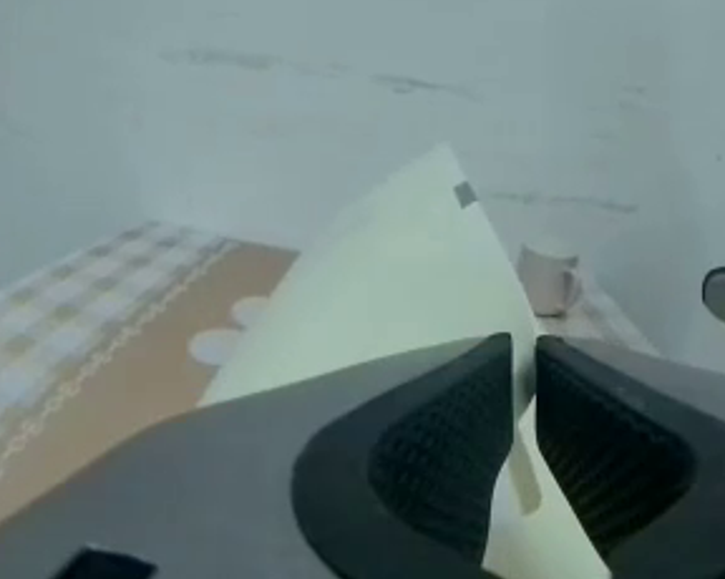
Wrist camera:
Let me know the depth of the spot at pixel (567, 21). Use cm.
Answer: about 40.5 cm
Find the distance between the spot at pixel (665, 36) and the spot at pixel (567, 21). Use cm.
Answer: about 18.3 cm
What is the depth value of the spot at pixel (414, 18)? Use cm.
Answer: about 45.8 cm
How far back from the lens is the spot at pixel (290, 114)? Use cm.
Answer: about 56.0 cm
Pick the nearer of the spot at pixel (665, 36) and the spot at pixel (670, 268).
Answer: the spot at pixel (665, 36)
